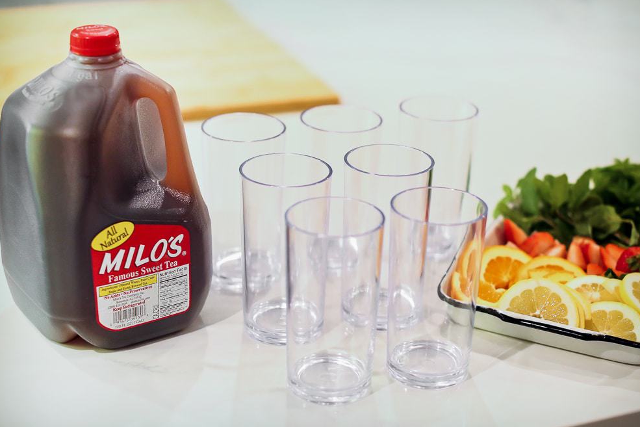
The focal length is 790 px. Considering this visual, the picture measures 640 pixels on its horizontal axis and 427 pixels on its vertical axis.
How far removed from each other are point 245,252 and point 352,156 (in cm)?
17

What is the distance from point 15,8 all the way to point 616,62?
1.58 meters

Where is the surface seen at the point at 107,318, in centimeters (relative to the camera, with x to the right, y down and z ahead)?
(-23, 11, 84)

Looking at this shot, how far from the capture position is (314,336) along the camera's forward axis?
0.82 meters

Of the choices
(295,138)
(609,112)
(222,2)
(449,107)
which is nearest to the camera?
(449,107)

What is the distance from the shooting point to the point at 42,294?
82cm

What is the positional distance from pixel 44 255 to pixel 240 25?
1.39 meters

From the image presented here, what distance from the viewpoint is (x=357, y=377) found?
0.81 m

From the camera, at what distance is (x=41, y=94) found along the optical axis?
29.9 inches

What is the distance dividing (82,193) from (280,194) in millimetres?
216

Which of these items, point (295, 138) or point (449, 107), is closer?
point (449, 107)

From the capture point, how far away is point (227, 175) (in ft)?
3.29

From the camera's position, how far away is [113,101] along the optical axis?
76cm

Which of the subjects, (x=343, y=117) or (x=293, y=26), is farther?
(x=293, y=26)

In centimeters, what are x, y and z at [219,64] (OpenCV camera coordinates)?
(-23, -34, 180)

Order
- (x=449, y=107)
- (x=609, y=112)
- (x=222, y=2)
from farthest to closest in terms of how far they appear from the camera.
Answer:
(x=222, y=2)
(x=609, y=112)
(x=449, y=107)

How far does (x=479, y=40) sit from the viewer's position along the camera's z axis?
2183mm

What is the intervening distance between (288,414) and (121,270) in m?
0.23

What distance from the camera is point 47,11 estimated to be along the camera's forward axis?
2.07 metres

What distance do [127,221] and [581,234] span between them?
66cm

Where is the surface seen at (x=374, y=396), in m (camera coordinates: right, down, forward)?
(0.06, 0.19, 0.82)

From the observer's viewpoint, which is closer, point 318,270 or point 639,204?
point 318,270

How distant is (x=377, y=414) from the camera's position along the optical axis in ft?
2.60
